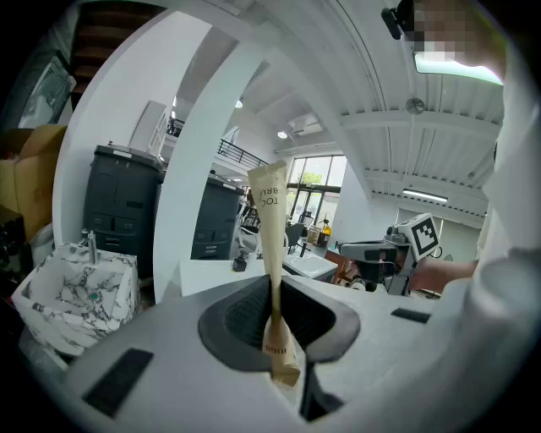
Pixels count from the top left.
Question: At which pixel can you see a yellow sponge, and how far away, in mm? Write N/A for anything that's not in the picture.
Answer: N/A

Question: Measure the straight-line distance from the surface at (198,121) to the surface at (203,276).
Answer: roughly 800 mm

Question: Which lies at a shorter distance from the camera: the package at pixel (273,227) or the surface at (260,147)? Write N/A for anything that's not in the picture.
Answer: the package at pixel (273,227)

